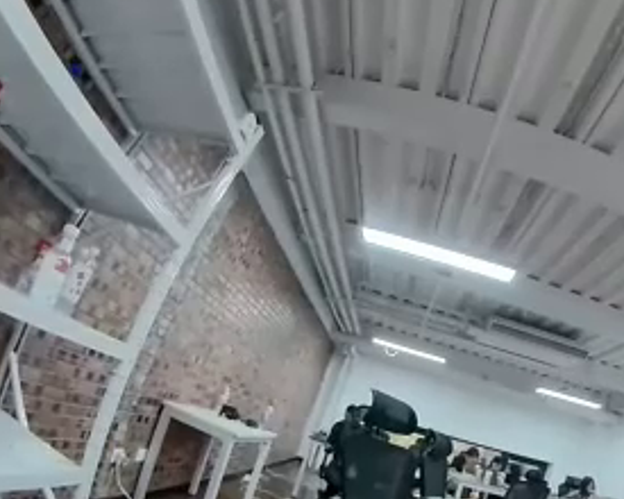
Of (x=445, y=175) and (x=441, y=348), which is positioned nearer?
(x=445, y=175)

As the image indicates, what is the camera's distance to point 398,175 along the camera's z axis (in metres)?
2.557

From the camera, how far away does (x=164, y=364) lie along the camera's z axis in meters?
1.986

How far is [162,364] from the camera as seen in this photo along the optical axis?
1971 millimetres

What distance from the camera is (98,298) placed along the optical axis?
1.519 m

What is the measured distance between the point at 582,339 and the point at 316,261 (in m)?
3.134

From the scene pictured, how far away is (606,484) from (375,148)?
4928 mm

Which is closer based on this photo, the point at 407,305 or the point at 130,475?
the point at 130,475

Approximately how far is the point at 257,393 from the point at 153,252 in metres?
1.991

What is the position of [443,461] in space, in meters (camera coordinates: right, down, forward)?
(0.702, 1.185, 1.569)

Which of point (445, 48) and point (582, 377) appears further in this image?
point (582, 377)

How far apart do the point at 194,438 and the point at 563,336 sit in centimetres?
394.6

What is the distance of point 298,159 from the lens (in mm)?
2274

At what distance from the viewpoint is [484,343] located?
11.500 ft

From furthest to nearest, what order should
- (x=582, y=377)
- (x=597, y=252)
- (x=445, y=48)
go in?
(x=582, y=377), (x=597, y=252), (x=445, y=48)

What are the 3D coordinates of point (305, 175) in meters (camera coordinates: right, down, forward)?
(-0.051, -0.491, 2.388)

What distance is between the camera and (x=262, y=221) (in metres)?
2.746

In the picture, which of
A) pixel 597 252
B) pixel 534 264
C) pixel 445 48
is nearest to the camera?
pixel 445 48

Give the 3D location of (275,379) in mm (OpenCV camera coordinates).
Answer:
(-436, 1377, 3585)

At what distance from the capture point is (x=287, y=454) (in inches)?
163.21

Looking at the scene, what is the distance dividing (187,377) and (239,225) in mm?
1072

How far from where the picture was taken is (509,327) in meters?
3.360

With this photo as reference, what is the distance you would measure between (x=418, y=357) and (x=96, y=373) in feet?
11.480
